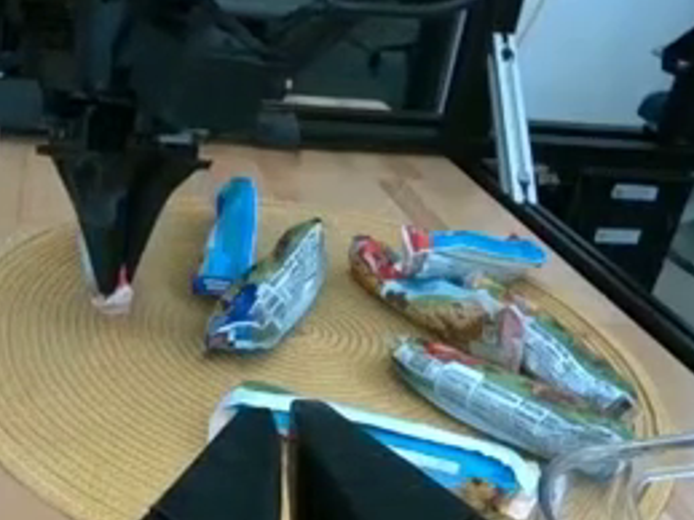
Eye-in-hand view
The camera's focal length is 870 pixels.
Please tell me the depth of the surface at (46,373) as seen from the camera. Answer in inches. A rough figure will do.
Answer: I'd estimate 15 inches.
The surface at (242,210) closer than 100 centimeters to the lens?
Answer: yes
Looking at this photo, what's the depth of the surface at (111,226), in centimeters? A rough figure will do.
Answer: It's about 41 centimeters away.
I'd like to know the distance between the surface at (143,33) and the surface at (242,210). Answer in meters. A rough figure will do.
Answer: It's about 0.19 meters.
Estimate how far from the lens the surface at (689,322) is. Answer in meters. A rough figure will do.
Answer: 0.58 meters or so.
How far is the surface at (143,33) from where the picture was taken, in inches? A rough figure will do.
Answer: Maybe 15 inches.
